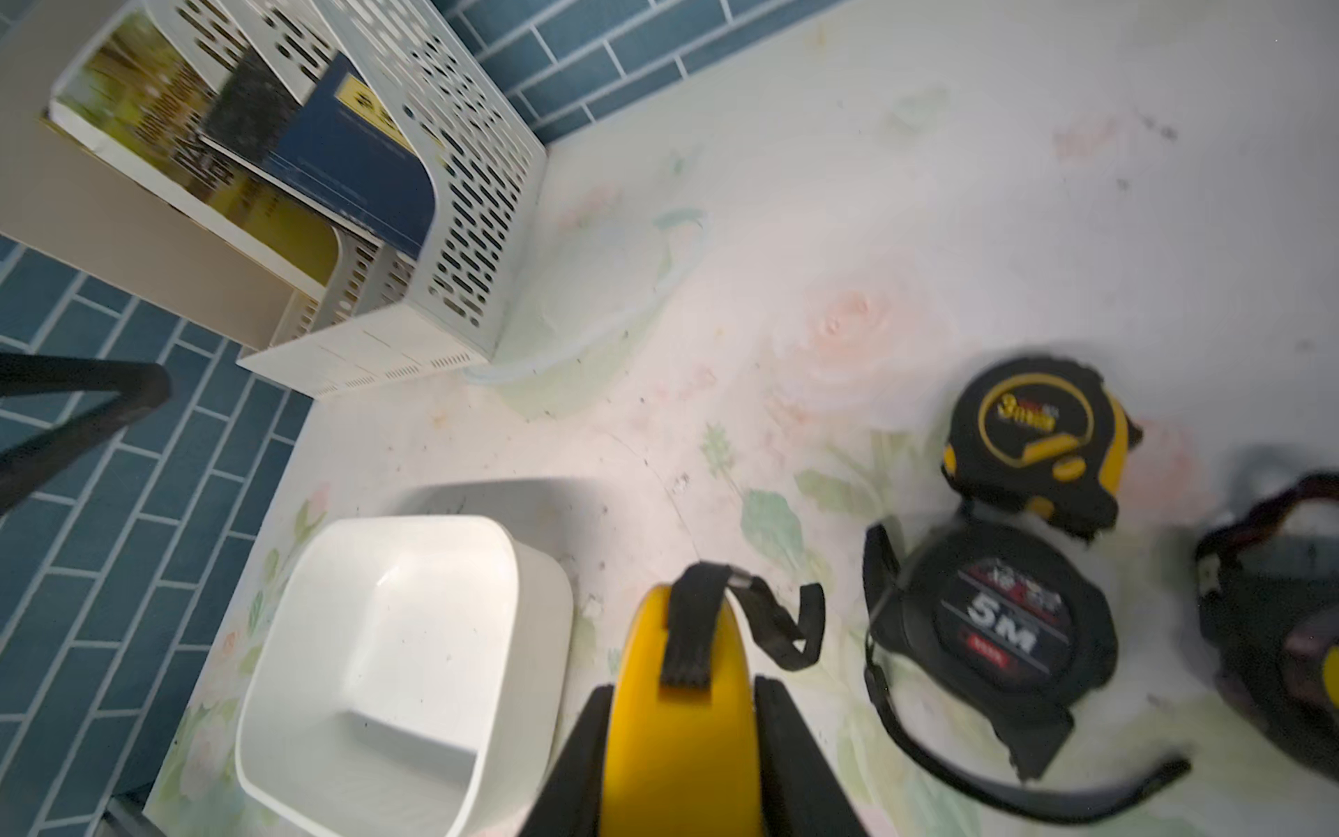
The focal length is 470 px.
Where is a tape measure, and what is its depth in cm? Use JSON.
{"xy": [1043, 434], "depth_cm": 19.4}
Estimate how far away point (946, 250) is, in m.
0.28
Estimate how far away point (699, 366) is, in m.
0.34
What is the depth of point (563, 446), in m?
0.37
